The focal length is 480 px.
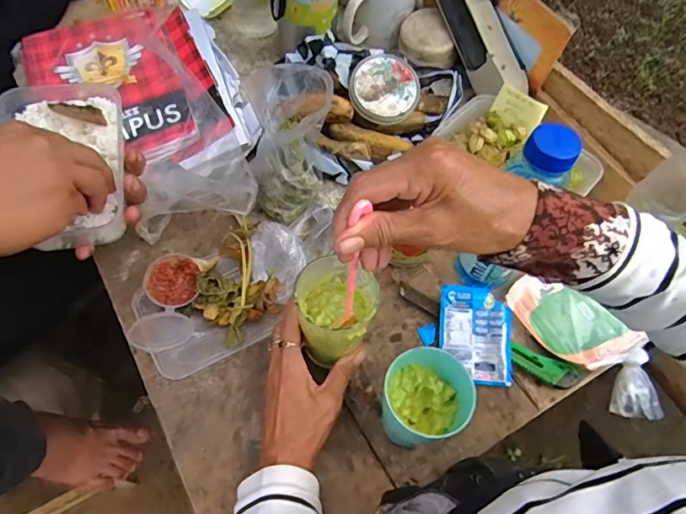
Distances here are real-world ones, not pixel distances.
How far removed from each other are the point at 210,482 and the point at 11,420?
0.797 feet

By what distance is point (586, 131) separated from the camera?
595mm

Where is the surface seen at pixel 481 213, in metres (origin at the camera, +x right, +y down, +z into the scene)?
(0.076, -0.024, 0.265)

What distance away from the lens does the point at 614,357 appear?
1.617 ft

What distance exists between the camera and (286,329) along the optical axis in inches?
16.95

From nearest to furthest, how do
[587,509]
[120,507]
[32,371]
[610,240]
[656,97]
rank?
[587,509], [610,240], [656,97], [32,371], [120,507]

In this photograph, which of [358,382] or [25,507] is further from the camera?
[25,507]

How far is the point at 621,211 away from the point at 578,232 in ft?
0.12

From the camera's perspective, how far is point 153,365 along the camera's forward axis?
47.7cm

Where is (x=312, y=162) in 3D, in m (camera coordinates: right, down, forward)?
(-0.035, -0.108, 0.552)

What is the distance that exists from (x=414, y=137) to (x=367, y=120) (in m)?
0.06

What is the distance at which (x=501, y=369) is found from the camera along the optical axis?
48.8 cm

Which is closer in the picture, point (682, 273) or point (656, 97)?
point (682, 273)

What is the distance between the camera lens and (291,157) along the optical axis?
1.750 ft

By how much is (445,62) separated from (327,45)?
6.73 inches

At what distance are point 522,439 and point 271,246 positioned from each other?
109.2 centimetres

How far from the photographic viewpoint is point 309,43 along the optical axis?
0.60 metres

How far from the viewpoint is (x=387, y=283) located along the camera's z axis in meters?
0.55

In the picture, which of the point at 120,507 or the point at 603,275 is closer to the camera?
the point at 603,275

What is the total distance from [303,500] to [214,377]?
15.7 centimetres

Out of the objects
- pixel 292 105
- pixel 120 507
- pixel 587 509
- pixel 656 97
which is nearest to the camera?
pixel 587 509

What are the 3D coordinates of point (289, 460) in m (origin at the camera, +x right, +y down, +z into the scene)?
(-0.044, 0.167, 0.396)

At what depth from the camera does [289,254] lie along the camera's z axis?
1.669ft
